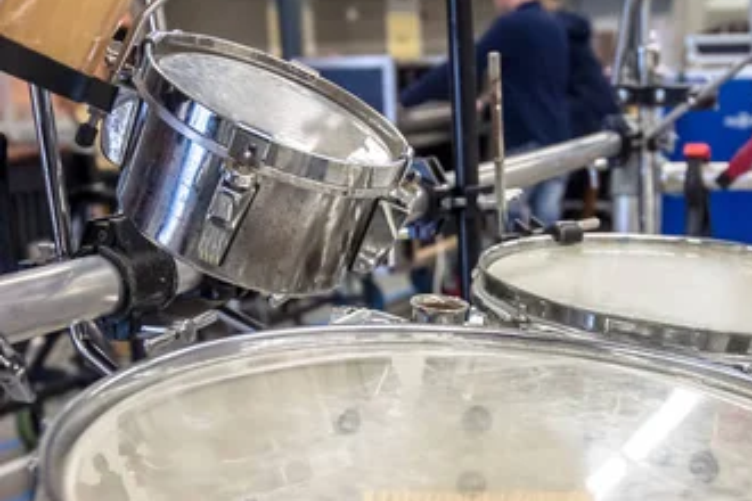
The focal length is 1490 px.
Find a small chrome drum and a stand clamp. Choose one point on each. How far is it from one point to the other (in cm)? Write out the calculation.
Small chrome drum: pixel (256, 167), depth ≈ 78.6 cm
Stand clamp: pixel (133, 269), depth ≈ 86.5 cm
Offset across the image ≈ 9.3 cm
Depth offset = 86.5 − 78.6 = 7.9 cm
Straight-line distance = √(offset across the image² + depth offset²) = √(9.3² + 7.9²) = 12.2 cm
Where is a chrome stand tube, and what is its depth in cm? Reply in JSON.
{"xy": [64, 222], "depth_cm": 89.3}
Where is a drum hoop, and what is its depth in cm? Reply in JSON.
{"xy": [274, 151], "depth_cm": 78.5}
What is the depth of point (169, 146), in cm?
80.2
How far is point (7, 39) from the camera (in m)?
0.69
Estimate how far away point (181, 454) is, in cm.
72.5
